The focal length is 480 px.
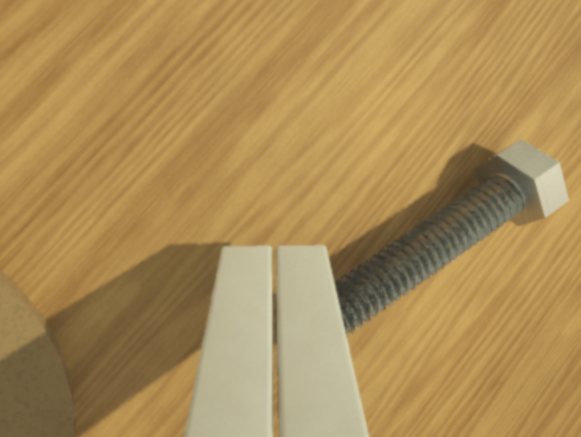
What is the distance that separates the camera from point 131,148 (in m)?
0.09

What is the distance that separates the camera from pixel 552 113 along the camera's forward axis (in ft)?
0.46

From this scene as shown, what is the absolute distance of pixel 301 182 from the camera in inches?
4.38

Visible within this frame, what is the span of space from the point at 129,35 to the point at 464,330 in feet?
0.39

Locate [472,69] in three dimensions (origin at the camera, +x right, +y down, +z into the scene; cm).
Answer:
(4.7, -3.8, 12.4)

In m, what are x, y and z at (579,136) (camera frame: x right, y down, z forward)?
(0.085, -0.025, 0.145)

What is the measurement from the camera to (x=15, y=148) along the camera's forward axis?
0.09 m

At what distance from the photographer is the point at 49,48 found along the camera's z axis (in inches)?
3.31

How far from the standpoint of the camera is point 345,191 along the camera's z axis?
11.7 centimetres

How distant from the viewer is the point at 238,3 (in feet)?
0.31

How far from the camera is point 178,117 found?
0.10 meters

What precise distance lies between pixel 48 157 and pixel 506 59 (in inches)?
4.49
